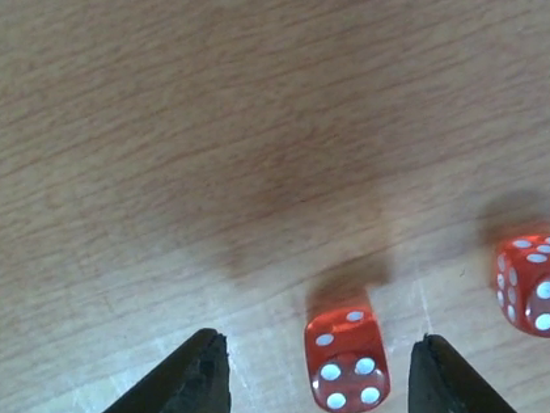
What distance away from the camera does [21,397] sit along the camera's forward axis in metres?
0.125

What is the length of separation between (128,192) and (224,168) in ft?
0.067

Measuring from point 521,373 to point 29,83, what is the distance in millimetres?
125

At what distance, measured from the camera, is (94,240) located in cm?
11.2

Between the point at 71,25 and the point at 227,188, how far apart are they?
0.043 metres

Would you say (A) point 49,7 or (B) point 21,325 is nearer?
(A) point 49,7

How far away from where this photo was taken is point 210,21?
9.7cm

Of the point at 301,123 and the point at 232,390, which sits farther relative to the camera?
the point at 232,390

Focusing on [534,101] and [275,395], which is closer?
[534,101]

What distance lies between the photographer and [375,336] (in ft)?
0.342

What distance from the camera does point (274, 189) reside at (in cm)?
10.7

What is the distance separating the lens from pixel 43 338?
12.0 cm

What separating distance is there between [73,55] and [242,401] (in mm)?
84

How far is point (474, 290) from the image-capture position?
0.112 metres

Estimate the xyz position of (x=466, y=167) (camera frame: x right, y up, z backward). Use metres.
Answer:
(0.040, 0.008, -0.103)

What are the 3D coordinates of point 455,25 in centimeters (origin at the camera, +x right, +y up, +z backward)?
(3.5, 3.5, -9.4)

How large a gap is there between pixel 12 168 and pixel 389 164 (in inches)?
3.02

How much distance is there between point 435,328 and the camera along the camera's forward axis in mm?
116

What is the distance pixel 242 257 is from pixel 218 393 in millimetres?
31

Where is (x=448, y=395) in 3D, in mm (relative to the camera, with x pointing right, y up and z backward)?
(25, -27, -72)

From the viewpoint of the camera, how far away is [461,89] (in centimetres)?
9.8
